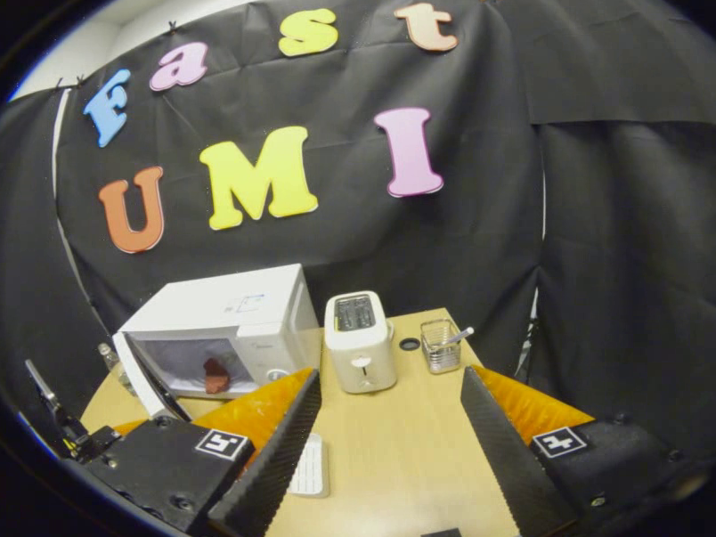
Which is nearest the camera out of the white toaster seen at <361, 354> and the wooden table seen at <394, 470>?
The wooden table
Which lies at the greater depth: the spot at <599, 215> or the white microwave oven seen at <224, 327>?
The spot at <599, 215>
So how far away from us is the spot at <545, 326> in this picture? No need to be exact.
Roughly 97 cm
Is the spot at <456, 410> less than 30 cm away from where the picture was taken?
Nope
